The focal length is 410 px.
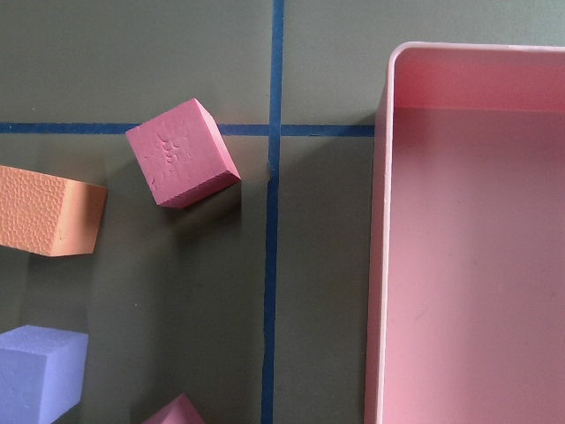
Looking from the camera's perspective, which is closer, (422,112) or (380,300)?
(380,300)

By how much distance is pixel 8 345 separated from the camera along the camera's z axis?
1.035 feet

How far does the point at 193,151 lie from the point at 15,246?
0.153 m

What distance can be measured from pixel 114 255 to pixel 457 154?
0.314 meters

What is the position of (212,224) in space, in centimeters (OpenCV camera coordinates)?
(-6.3, 1.3, 36.2)

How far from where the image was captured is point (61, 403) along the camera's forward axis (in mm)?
333

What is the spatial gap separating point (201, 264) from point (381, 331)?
6.89 inches

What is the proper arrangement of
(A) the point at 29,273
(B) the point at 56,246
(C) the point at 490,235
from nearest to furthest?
1. (B) the point at 56,246
2. (C) the point at 490,235
3. (A) the point at 29,273

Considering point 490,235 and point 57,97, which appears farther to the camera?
point 57,97

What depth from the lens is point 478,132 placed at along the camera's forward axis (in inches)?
13.70

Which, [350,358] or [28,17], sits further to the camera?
[28,17]

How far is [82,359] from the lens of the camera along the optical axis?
0.360 m

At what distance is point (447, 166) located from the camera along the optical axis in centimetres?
34.8

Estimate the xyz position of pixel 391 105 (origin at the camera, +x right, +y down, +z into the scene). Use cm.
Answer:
(6.7, -6.5, 25.4)

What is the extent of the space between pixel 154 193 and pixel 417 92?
0.718 feet

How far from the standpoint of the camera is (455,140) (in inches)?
13.74

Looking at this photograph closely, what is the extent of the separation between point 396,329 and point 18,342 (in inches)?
12.12

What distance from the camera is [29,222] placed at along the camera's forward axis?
309 millimetres

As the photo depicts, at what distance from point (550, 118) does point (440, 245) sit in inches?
5.58

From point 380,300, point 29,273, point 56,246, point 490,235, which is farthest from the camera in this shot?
point 29,273

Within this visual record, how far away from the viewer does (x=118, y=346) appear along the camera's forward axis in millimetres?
363

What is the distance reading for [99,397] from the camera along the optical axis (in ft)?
1.188

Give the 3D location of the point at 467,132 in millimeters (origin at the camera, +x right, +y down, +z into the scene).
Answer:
(157, -66, 349)
